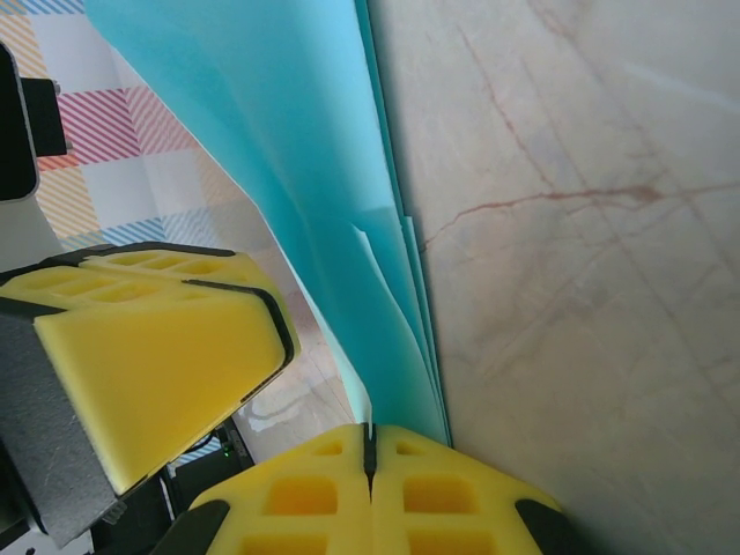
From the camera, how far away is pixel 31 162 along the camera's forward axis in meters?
0.127

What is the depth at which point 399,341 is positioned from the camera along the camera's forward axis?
0.082 metres

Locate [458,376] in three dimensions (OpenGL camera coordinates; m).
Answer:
(0.016, -0.016, -0.075)

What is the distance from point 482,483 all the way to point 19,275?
112 mm

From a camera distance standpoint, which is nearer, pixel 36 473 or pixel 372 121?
pixel 372 121

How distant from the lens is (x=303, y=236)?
0.297 ft

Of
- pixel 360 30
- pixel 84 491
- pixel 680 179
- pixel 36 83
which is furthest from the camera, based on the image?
pixel 36 83

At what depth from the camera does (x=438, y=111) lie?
6.0cm

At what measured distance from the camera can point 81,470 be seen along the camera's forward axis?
85mm

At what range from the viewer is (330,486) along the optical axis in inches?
2.77

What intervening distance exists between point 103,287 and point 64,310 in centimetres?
1.4

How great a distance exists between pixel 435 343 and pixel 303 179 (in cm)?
3.9

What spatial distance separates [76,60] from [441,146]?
2.167 ft

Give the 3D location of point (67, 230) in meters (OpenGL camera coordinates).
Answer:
(-0.394, 0.064, -0.597)

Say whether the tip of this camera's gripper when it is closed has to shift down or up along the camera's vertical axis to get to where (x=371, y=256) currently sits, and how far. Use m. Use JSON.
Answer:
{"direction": "up", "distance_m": 0.039}

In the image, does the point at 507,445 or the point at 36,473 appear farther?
the point at 36,473

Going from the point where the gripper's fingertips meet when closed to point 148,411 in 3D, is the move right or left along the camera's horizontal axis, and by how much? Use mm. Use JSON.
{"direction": "left", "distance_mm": 40}

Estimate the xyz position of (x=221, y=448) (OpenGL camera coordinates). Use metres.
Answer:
(-0.148, -0.174, -0.467)

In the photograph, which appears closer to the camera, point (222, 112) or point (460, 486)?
point (460, 486)

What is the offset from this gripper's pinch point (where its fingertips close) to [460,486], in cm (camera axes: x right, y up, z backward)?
(1.3, 0.3, 2.3)

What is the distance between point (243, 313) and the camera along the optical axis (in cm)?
8.5

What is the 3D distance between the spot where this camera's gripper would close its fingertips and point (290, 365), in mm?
92

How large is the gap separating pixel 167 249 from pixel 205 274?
0.032m

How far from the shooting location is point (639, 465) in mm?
49

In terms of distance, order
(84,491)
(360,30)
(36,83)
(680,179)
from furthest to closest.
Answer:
1. (36,83)
2. (84,491)
3. (360,30)
4. (680,179)

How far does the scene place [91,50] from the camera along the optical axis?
55.6 centimetres

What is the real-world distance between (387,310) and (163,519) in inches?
16.53
